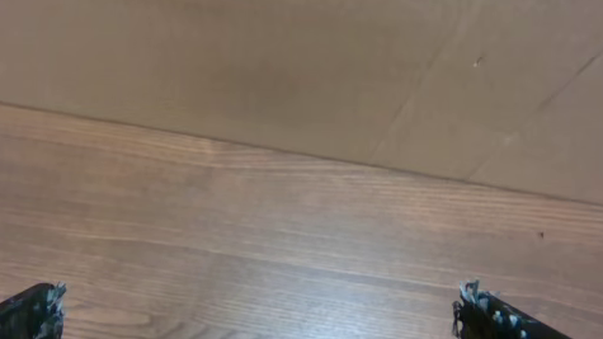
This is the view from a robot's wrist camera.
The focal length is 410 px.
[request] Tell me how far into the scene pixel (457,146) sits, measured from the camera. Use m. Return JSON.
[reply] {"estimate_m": 0.56}
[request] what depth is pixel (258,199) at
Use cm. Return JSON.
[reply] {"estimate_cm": 57}
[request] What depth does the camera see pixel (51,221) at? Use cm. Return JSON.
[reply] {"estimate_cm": 51}
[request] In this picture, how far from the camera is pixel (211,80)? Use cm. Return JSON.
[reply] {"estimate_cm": 49}
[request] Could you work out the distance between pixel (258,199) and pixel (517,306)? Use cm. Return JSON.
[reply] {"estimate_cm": 37}
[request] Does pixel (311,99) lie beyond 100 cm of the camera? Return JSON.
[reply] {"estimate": false}
